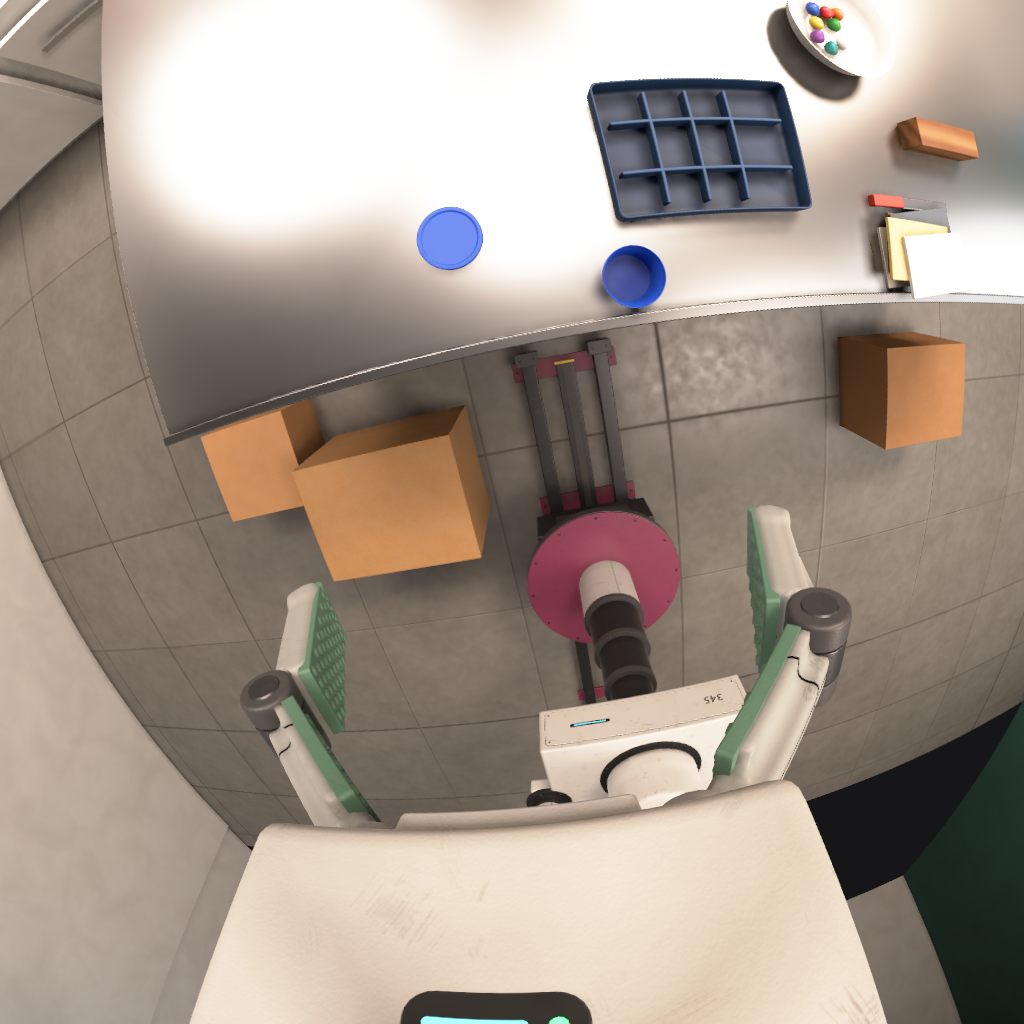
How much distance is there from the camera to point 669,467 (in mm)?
1593

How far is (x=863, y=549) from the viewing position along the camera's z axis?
170.4cm

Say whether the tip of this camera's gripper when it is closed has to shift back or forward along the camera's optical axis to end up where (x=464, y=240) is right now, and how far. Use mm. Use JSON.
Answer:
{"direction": "forward", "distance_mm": 376}

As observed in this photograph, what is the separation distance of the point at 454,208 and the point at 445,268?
7.6 centimetres

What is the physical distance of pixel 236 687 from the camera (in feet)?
6.889

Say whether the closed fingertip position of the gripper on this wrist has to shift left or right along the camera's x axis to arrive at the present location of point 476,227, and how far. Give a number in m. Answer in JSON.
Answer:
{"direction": "left", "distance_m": 0.049}

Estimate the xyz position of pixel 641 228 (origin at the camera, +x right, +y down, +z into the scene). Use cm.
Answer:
(15.7, -34.4, 52.6)

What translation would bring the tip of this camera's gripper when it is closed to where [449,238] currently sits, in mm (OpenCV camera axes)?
(-82, -348, 376)

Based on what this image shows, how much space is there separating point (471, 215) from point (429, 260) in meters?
0.075

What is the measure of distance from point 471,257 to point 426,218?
7.5cm

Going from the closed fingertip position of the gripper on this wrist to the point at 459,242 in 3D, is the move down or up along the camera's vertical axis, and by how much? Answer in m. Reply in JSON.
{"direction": "up", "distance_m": 0.343}

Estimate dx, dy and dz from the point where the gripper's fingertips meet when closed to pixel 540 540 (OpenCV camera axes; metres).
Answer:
(0.076, 0.062, 1.299)

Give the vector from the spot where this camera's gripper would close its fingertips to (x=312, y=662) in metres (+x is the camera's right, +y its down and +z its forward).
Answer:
(-0.059, 0.018, -0.037)

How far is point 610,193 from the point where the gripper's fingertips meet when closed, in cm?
54.1

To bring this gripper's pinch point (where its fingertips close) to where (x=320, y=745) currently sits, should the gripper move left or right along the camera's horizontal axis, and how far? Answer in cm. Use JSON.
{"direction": "left", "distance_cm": 4.7}

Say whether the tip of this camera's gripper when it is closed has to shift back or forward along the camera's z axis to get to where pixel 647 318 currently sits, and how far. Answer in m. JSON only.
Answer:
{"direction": "forward", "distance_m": 0.399}

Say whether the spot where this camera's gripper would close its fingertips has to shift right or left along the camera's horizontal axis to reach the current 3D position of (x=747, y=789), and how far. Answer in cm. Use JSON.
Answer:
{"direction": "right", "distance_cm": 2.2}

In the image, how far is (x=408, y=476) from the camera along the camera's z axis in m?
1.252

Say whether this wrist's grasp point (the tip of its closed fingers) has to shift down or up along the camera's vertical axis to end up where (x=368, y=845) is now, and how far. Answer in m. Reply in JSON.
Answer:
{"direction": "down", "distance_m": 0.022}

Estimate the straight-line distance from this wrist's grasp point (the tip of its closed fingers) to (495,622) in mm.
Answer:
1754
